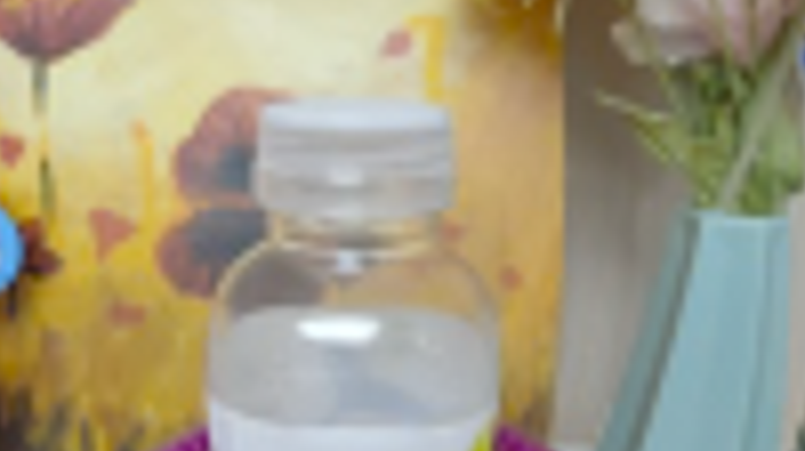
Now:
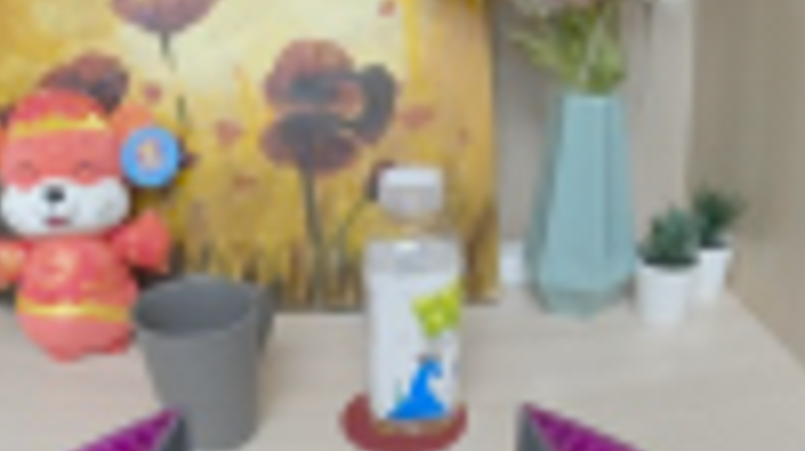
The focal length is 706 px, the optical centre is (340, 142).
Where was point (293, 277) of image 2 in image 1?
out of view
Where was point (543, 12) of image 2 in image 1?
[669, 60]
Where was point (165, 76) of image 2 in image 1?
[29, 126]
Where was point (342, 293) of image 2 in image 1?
out of view
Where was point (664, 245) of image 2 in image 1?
out of view
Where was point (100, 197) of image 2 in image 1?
out of view
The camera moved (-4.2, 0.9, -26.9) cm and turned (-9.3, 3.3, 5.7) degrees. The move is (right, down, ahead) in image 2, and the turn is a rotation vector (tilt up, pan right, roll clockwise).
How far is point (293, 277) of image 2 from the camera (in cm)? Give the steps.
Match in image 1: out of view, so can't triangulate
Depth ~ 63.5 cm
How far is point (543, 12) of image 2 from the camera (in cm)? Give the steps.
Match in image 1: (669, 60)
Lens distortion: too large to triangulate
Depth ~ 56.4 cm
